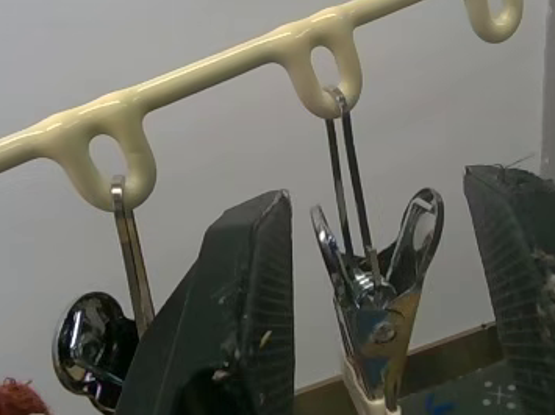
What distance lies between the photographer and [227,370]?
0.068 m

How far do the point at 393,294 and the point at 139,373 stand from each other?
2.84 inches

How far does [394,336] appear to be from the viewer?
135 mm

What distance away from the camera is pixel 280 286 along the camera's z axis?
0.305 ft

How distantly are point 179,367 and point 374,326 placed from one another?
0.073 metres

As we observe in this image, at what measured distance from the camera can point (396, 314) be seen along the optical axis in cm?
13.3

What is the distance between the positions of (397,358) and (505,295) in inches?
2.35

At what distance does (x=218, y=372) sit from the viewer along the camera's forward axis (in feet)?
0.223

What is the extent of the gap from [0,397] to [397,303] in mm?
102

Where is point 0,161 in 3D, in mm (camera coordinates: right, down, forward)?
(-43, -7, 100)

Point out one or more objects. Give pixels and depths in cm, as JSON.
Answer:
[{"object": "empty metal clip", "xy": [374, 294], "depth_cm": 13.4}]

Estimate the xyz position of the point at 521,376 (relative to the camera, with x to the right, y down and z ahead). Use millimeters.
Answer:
(32, 22, 80)

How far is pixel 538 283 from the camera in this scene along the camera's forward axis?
6.9 centimetres

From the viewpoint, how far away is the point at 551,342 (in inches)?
2.65

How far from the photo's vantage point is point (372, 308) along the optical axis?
0.131m
